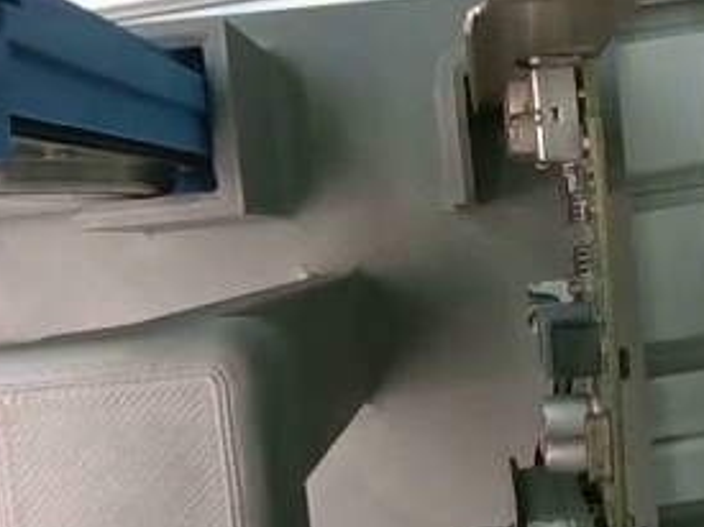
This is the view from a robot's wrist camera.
Between the point at (24,395) and the point at (572,461), the one closer to the camera is the point at (24,395).
From the lens, the point at (21,251) is about 0.25 metres away.
The range from the camera to the point at (57,106) is 0.14 metres.
The direct distance between the point at (21,251) and the point at (572,461) works out to 0.15 metres.
Along the camera's viewing axis, the point at (75,159) is 0.16 metres out.
In camera coordinates, the point at (29,515) has a depth of 0.10 metres.
Along the camera's viewing axis, the point at (93,395) is 0.10 metres out.
A string stretched from the point at (75,159) to the point at (24,395) would measure 0.07 metres.
